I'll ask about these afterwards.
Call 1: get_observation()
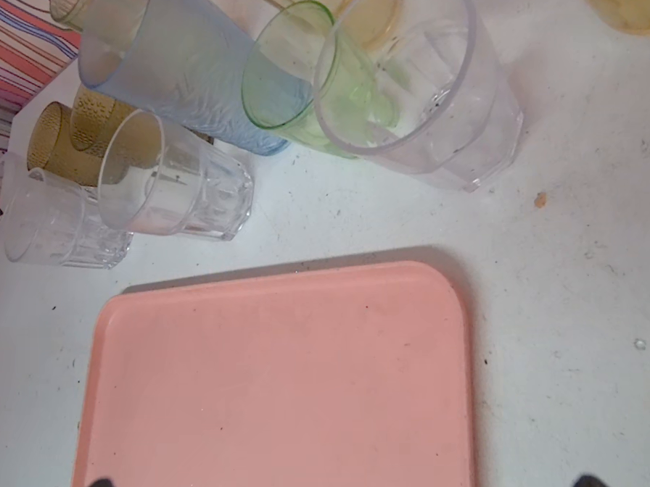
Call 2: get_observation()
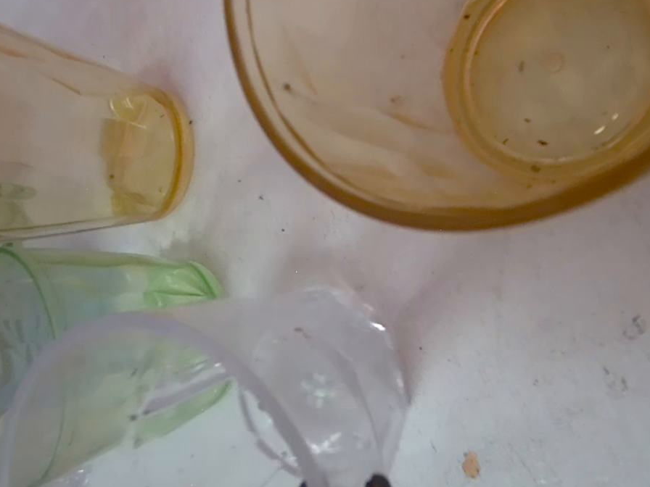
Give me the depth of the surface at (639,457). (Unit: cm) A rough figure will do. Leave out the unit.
13
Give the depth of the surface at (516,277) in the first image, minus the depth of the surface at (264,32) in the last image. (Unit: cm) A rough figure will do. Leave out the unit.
16
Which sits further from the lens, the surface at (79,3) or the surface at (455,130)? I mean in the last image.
surface at (79,3)
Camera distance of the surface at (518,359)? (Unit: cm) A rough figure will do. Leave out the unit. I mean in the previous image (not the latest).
24
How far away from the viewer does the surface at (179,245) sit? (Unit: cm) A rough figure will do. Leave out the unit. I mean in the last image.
23
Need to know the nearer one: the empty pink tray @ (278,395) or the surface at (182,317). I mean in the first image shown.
empty pink tray @ (278,395)
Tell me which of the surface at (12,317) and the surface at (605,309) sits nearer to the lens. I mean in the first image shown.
surface at (605,309)
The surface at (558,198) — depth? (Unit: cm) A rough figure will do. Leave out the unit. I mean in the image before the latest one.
24
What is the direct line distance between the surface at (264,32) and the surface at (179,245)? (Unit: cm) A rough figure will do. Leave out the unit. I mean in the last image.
16
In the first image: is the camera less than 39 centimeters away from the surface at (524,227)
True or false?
true
